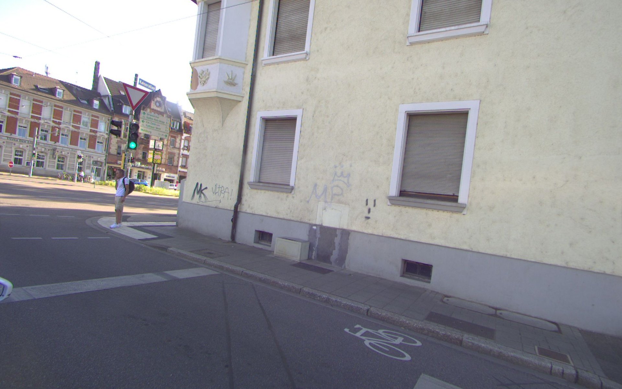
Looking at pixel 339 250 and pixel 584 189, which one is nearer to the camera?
pixel 584 189

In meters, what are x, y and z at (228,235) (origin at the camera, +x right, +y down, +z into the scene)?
(-2.40, 0.89, 9.14)

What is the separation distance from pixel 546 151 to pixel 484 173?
0.99 metres

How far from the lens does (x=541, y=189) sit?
551cm

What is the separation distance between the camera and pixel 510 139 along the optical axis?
577cm

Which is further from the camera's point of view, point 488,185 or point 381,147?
point 381,147

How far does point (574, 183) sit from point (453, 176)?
6.21 feet

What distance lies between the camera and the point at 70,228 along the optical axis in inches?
342

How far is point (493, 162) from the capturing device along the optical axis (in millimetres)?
5874

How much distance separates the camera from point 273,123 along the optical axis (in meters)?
8.80

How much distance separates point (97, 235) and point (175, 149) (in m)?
62.4

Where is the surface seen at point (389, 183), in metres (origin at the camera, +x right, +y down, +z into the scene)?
(1.66, -0.41, 6.86)

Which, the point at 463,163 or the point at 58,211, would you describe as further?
the point at 58,211

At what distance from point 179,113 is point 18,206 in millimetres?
62731

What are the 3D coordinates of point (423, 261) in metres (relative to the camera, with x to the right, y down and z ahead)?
(2.20, 1.11, 6.36)

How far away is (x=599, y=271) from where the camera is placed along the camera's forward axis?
5034 millimetres

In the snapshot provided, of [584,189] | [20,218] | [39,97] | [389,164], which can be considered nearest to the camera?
[584,189]

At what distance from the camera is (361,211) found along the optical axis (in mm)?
7166

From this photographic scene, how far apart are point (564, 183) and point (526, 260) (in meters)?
1.38

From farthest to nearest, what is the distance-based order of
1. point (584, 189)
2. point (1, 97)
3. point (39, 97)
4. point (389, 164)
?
point (39, 97)
point (1, 97)
point (389, 164)
point (584, 189)

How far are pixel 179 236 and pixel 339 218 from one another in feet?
15.7

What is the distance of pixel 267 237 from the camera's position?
8.72 m

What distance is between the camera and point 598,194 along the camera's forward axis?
5122 mm
